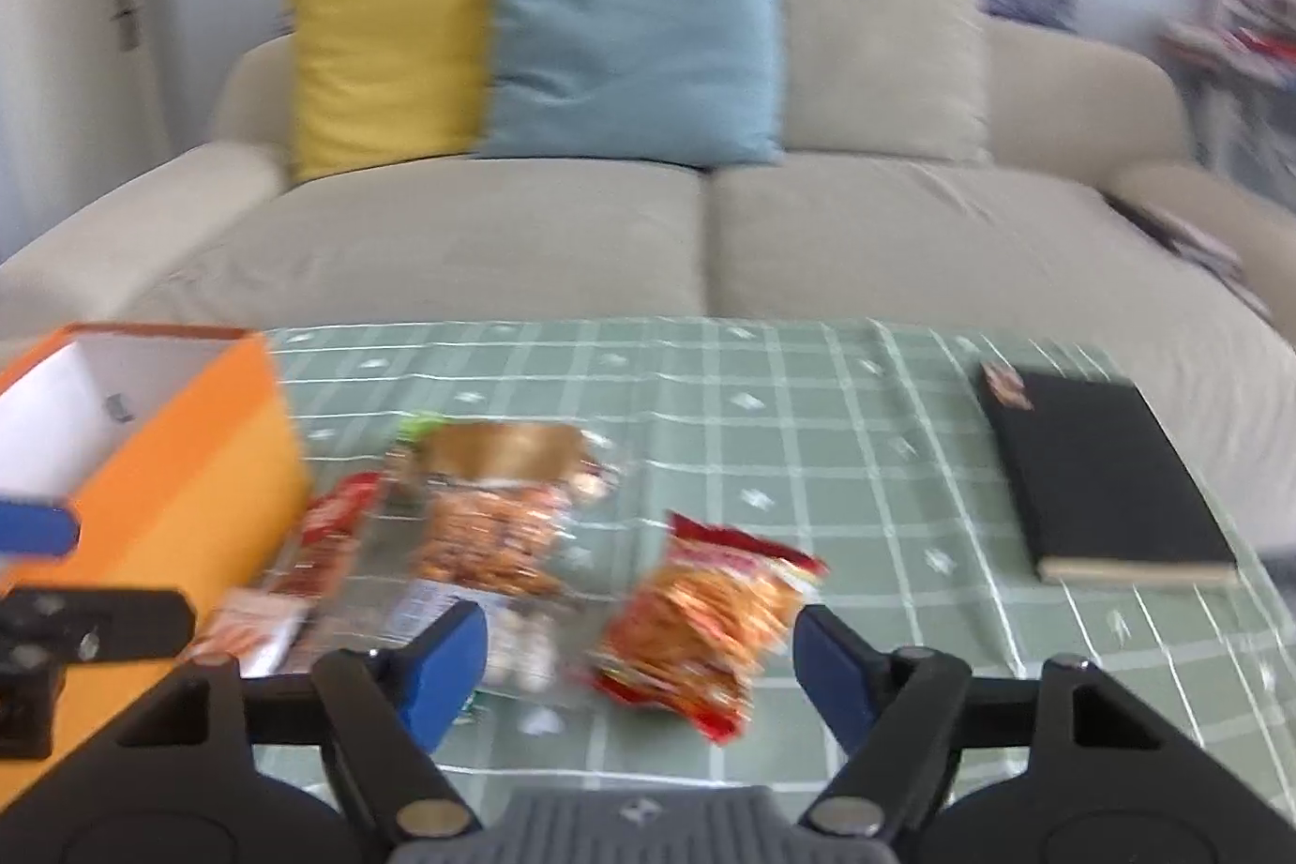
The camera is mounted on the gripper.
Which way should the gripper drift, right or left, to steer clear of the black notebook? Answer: left
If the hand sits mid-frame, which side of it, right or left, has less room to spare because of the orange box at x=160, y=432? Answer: left
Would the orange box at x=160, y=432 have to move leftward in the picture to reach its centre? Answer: no
